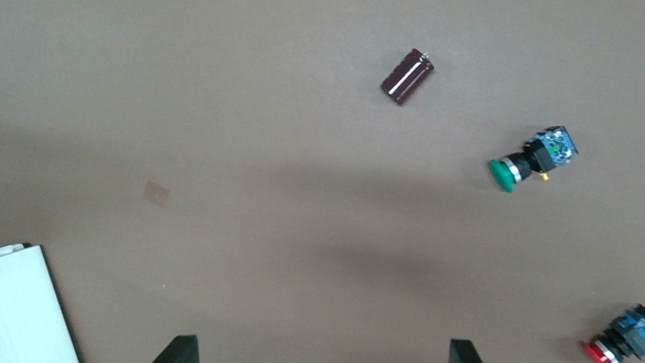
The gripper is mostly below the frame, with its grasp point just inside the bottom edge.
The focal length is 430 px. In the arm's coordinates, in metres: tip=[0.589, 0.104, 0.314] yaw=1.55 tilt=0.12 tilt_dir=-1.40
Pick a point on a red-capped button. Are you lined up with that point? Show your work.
Red-capped button: at (622, 341)
Going straight down, the gripper lands at: (377, 206)
Gap right in the image ≈ 0.260 m
Gap up in the image ≈ -0.142 m
Image right, in the arm's axes = (cos(yaw), sin(yaw)) = (cos(1.55), sin(1.55)) = (0.021, 1.000)
Image up, in the arm's axes = (-sin(yaw), cos(yaw)) = (-1.000, 0.021)
Move = gap right · image right + gap up · image up = 0.260 · (0.021, 1.000) + (-0.142) · (-1.000, 0.021) = (0.147, 0.257) m
New position = tip + move = (0.589, 0.104) + (0.147, 0.257) = (0.736, 0.361) m
Length of the move = √(0.147² + 0.257²) = 0.296 m
Lined up (within 0.02 m)? 0.296 ≥ 0.02, so no
